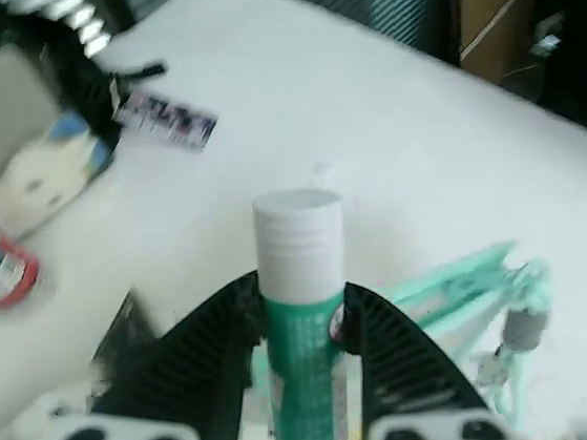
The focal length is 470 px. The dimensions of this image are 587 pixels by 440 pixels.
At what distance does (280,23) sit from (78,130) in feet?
0.97

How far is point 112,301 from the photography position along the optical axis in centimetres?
43.6

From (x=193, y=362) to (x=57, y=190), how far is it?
16.78 inches

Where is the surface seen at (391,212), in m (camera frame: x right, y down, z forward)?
(0.093, -0.007, 0.446)

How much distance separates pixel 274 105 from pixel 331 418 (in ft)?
1.47

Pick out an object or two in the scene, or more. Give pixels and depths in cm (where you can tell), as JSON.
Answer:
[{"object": "glue stick", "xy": [296, 235], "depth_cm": 11.6}, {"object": "small printed strip", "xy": [168, 122], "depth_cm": 52.0}, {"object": "pouch", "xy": [467, 279]}]

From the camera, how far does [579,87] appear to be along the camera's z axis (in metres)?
0.61

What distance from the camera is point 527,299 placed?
0.21 meters

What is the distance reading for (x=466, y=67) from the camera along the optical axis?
1183 millimetres

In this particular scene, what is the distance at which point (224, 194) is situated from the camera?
0.48m

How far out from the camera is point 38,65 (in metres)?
0.41

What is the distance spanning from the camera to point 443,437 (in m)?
0.08

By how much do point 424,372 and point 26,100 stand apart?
0.42 metres

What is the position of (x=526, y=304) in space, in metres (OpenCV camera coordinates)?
(0.107, 0.039, 0.213)

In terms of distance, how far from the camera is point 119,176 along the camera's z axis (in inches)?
20.20

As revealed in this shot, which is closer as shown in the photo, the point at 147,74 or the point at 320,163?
the point at 320,163

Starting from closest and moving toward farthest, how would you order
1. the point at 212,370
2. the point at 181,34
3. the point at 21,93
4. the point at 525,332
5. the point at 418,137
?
the point at 212,370 → the point at 525,332 → the point at 21,93 → the point at 418,137 → the point at 181,34

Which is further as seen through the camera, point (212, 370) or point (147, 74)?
point (147, 74)
